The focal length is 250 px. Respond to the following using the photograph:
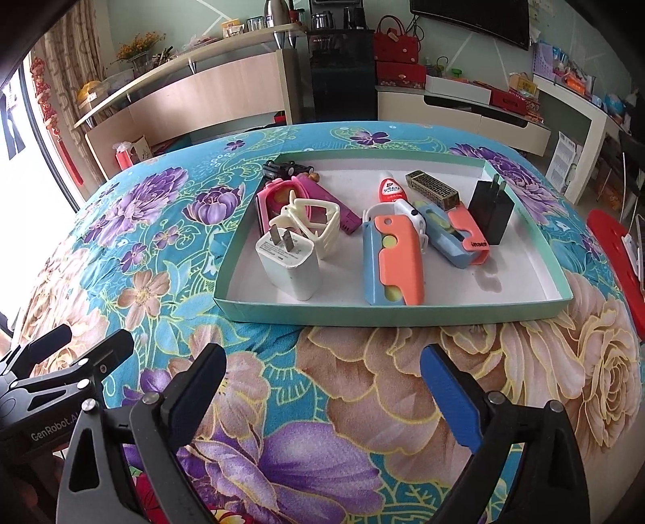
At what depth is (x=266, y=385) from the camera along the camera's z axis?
0.15 meters

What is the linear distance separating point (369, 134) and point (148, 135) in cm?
179.2

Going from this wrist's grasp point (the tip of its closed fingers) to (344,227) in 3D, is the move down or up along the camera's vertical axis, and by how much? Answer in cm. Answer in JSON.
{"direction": "up", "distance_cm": 8.2}

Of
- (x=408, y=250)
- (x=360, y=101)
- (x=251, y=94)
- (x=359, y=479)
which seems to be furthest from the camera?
(x=251, y=94)

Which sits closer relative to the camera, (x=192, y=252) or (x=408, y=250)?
(x=408, y=250)

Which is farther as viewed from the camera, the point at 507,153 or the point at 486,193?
the point at 507,153

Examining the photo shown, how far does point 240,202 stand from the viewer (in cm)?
29.4

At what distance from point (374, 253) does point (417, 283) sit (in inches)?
1.46

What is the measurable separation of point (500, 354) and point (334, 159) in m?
0.29

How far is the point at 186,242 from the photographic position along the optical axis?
25.4 cm

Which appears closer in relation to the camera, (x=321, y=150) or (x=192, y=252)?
(x=192, y=252)

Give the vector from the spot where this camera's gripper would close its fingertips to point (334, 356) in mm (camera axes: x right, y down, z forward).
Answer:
(8, 17, 34)

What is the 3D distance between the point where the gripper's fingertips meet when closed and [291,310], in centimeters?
4.0

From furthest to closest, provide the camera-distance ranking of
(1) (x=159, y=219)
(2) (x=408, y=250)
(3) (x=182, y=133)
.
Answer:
(3) (x=182, y=133) → (1) (x=159, y=219) → (2) (x=408, y=250)

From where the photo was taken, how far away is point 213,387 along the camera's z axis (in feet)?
0.28

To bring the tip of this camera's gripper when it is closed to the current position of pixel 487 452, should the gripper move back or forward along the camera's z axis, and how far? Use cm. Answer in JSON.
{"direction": "back", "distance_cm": 8.7}

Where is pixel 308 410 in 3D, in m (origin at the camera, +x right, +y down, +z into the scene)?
(-0.008, 0.085, 0.140)

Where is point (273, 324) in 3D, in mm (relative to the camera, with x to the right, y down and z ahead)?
(-36, 36, 184)

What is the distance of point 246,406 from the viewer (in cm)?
14.4

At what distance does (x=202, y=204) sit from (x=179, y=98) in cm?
152.1

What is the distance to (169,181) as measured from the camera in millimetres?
371

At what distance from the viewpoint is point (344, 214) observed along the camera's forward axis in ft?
0.74

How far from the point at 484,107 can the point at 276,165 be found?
5.066ft

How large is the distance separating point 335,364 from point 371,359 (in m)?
0.03

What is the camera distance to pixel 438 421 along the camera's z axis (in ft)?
0.41

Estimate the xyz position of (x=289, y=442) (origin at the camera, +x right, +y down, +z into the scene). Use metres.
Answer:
(-0.020, 0.103, 0.128)

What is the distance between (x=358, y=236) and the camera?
22.7cm
